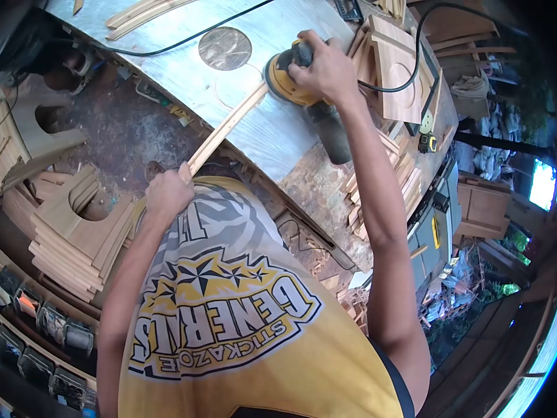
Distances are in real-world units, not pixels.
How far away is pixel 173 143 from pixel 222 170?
2.186 feet

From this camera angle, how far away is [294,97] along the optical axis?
0.387 m

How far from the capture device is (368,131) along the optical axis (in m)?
0.278

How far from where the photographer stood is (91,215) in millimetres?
933

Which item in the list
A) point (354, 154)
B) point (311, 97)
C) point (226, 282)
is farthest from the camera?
point (311, 97)

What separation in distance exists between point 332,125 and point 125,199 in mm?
1163

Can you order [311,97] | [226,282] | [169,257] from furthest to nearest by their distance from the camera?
[311,97]
[169,257]
[226,282]

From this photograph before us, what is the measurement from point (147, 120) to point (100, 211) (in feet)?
2.083

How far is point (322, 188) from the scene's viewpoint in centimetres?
56.0

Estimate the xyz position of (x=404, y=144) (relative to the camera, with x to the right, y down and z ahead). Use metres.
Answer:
(0.405, -0.206, 0.577)

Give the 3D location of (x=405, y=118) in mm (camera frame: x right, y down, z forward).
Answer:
(310, -217, 417)

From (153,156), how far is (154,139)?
103 mm

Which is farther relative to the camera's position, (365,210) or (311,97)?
(311,97)

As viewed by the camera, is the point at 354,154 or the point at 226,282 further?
the point at 354,154

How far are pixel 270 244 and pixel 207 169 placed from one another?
397 millimetres

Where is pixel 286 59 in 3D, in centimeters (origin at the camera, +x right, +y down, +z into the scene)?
(2.3, -27.5, 32.6)

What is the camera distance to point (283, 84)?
36.1 centimetres

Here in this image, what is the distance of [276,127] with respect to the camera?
45.3cm

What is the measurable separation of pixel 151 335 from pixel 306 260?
5.456ft

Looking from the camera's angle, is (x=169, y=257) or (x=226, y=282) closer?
(x=226, y=282)

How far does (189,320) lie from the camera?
17.6 cm

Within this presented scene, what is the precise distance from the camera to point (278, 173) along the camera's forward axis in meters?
0.493

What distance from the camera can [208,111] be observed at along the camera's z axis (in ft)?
1.263
